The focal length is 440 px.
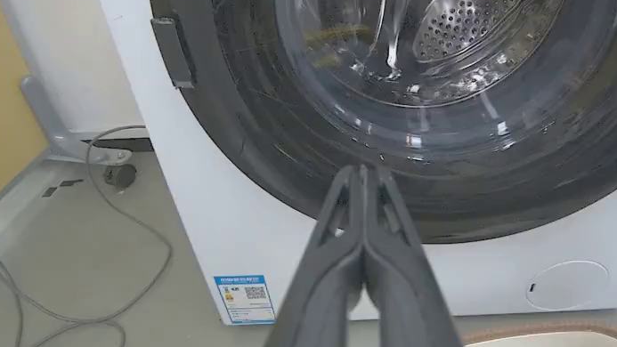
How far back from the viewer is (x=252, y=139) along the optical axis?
429 millimetres

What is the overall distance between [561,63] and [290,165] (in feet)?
0.95

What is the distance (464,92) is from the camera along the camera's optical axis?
0.44 metres

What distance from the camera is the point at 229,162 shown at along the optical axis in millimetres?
486

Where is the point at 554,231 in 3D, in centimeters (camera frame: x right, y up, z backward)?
(30.0, -7.4, -50.2)

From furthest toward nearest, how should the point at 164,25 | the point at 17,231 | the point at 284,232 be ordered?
the point at 17,231 → the point at 284,232 → the point at 164,25

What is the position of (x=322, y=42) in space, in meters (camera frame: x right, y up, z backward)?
(0.013, 0.127, -0.419)

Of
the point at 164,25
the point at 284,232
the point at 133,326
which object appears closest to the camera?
the point at 164,25

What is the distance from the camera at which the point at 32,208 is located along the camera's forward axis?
105.4cm

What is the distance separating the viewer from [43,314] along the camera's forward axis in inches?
31.49

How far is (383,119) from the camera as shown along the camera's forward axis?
46.6cm

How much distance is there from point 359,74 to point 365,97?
2.7 cm

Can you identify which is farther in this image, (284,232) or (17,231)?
(17,231)

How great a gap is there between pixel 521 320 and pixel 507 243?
0.564 feet

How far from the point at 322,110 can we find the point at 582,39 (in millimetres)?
262

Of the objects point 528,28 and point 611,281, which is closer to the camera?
point 528,28

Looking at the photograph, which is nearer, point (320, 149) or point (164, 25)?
point (164, 25)

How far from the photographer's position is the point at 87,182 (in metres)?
1.10

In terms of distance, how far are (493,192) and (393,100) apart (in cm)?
14.3

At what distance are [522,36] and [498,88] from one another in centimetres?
5.8

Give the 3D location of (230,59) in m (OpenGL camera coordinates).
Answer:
(-0.068, 0.100, -0.390)

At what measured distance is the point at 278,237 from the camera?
0.55 m

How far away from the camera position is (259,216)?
0.53 meters
